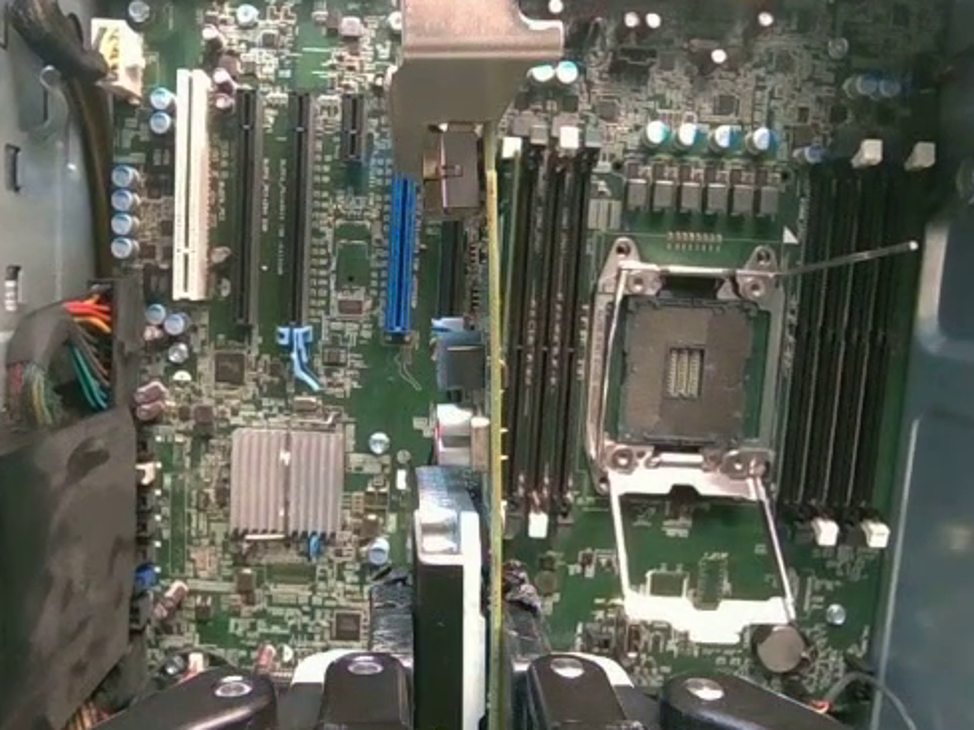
How much jaw opening does the open processor socket @ x=672, y=365 require in cm? Format: JSON
Answer:
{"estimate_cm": 7.7}
What is the depth value of the open processor socket @ x=672, y=365 in cm? Format: JSON
Answer:
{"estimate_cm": 31.3}
Let me know the depth of the motherboard @ x=297, y=396. Use cm. Format: JSON
Answer:
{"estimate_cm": 31.6}
